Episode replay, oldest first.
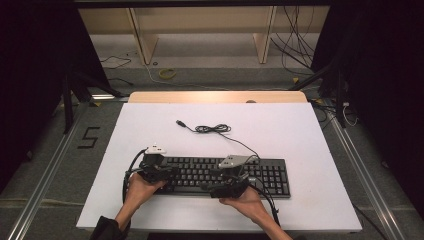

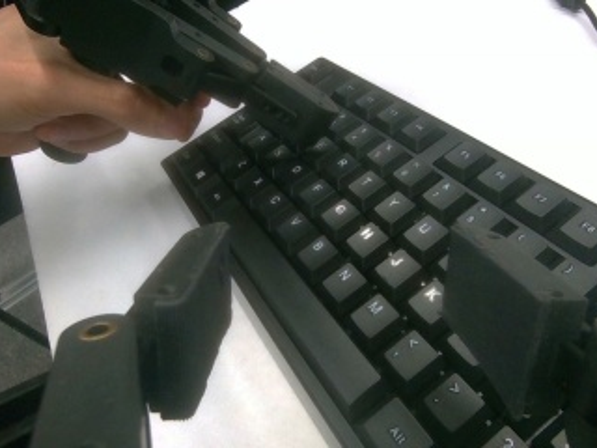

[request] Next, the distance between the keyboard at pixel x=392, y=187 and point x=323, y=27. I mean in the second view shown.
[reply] 8.3 inches
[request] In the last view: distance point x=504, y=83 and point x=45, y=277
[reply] 11.5 inches
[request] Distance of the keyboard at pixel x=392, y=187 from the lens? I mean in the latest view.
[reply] 7.3 inches
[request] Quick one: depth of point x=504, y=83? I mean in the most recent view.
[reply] 9.3 inches
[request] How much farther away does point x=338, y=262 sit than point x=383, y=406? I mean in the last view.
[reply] 1.6 inches
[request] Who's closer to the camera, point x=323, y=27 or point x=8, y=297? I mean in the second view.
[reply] Point x=323, y=27
